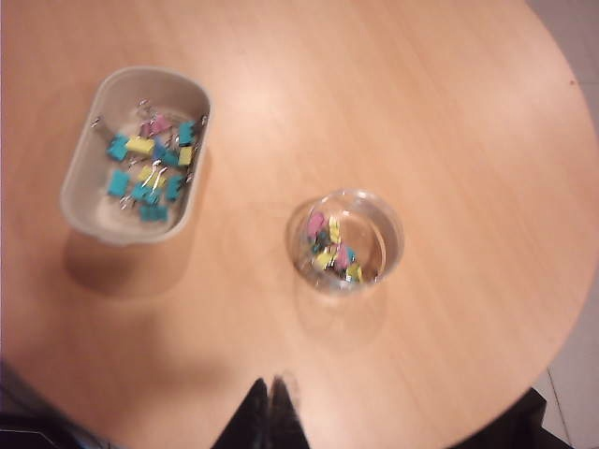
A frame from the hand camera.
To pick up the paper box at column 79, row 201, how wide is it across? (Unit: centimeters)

11.5 centimeters

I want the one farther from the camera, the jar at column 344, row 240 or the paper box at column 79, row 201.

the jar

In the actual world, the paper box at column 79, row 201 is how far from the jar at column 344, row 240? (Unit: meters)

0.268 meters

